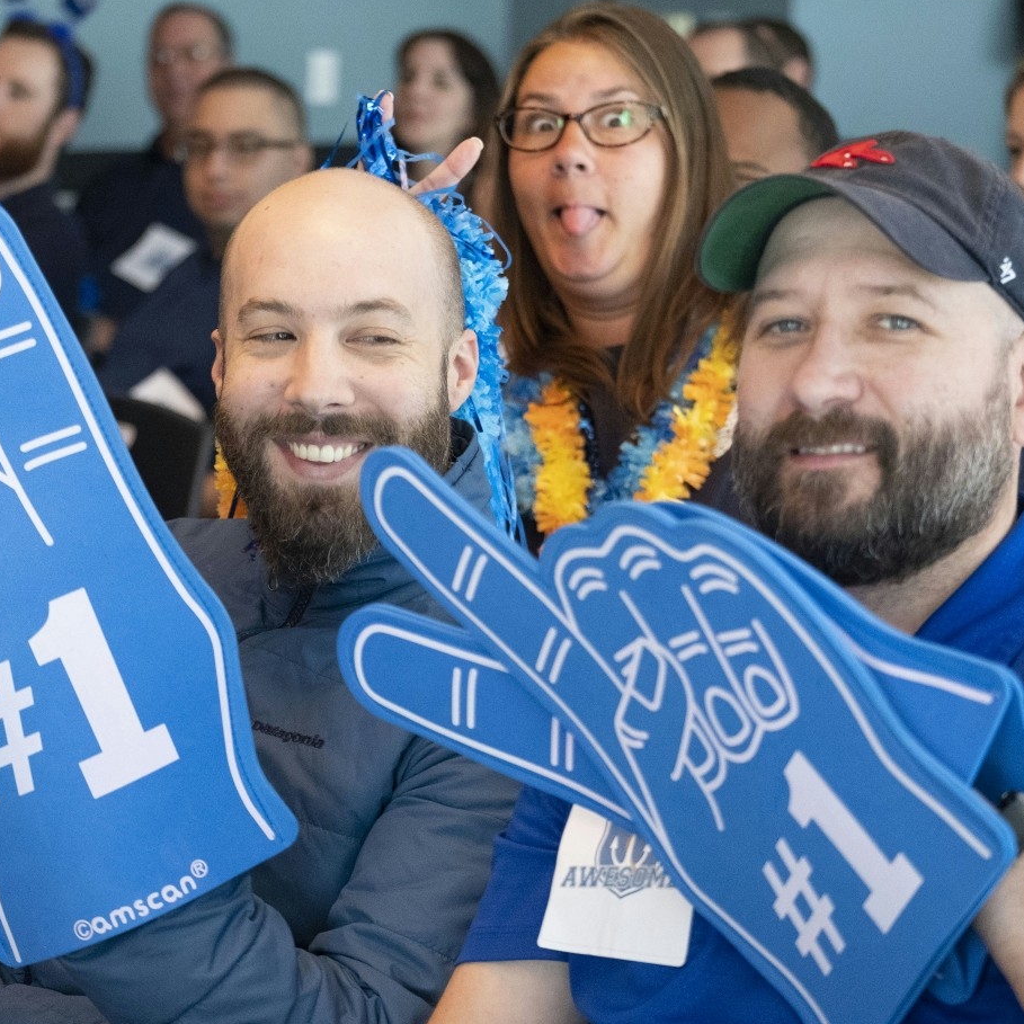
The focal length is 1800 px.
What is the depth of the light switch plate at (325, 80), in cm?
641.4
